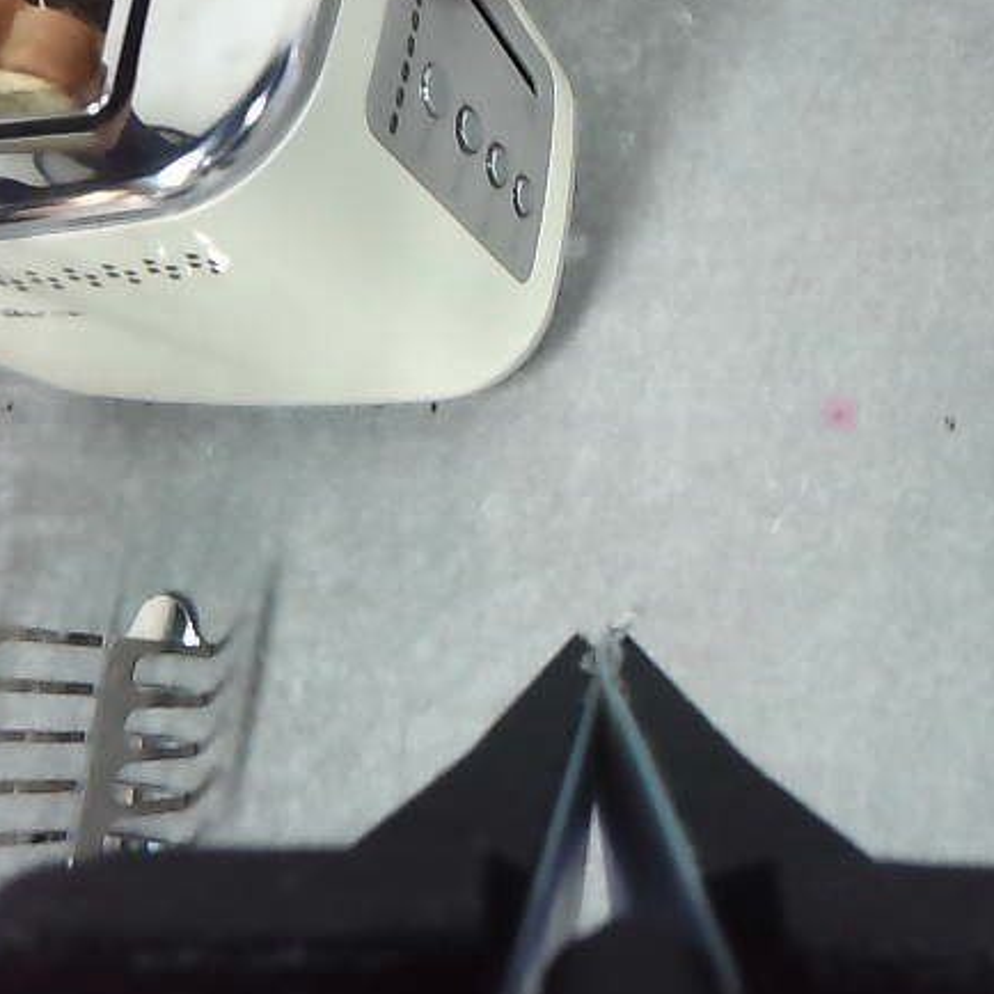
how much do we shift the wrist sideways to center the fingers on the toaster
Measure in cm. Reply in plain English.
Around 7.7cm to the left.
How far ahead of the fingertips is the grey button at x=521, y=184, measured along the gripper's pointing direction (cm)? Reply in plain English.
Approx. 23.6cm.
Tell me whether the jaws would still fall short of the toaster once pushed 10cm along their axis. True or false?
True
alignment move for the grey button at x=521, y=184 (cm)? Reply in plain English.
Shift 3.1cm to the left and 3.3cm up.
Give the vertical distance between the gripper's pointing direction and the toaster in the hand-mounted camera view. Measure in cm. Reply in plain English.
About 4.0cm up.
